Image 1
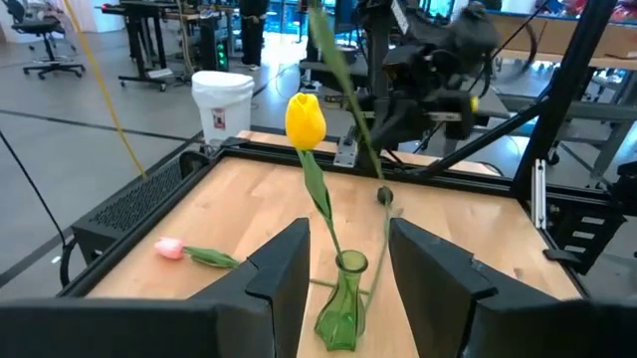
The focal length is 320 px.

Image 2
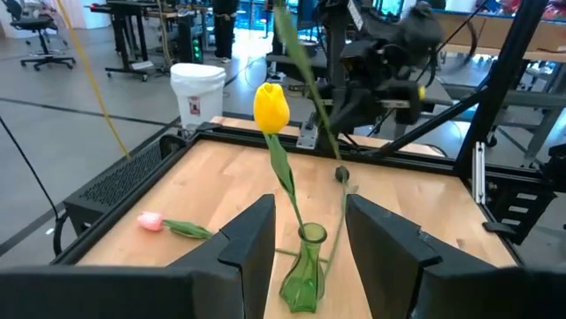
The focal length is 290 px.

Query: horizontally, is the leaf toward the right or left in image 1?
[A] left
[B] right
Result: [A]
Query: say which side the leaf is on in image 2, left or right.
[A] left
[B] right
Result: [A]
